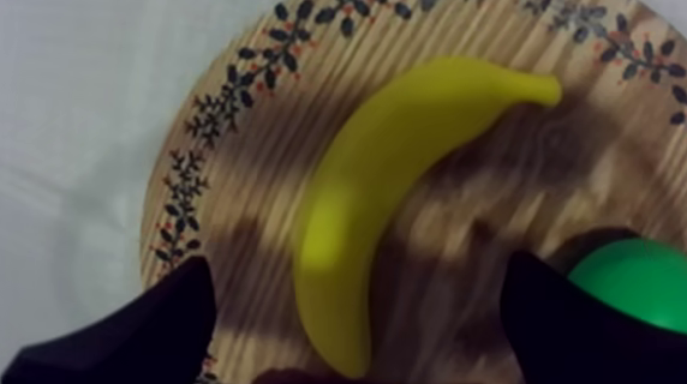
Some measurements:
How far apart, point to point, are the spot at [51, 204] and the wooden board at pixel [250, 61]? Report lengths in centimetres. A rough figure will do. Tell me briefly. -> The distance from the spot at [51, 204] to the wooden board at pixel [250, 61] is 16 centimetres.
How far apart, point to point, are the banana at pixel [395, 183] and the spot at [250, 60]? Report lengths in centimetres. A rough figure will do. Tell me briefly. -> The distance from the banana at pixel [395, 183] to the spot at [250, 60] is 8 centimetres.
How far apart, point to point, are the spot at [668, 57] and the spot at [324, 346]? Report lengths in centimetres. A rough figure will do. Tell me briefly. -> The distance from the spot at [668, 57] to the spot at [324, 346] is 20 centimetres.
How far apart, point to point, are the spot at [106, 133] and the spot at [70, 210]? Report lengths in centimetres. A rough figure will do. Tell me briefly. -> The distance from the spot at [106, 133] to the spot at [70, 210] is 6 centimetres.
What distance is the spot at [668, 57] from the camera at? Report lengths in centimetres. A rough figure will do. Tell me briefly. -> From the lens, the spot at [668, 57] is about 16 centimetres away.
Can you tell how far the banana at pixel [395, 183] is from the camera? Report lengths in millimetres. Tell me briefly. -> The banana at pixel [395, 183] is at a depth of 175 millimetres.
